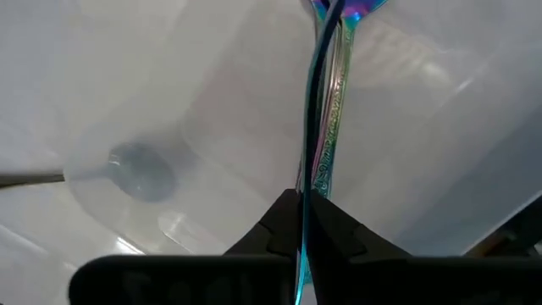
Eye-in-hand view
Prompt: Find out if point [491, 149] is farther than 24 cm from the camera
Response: no

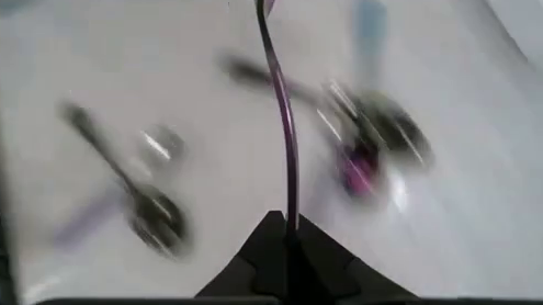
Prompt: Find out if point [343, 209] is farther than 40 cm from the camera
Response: no

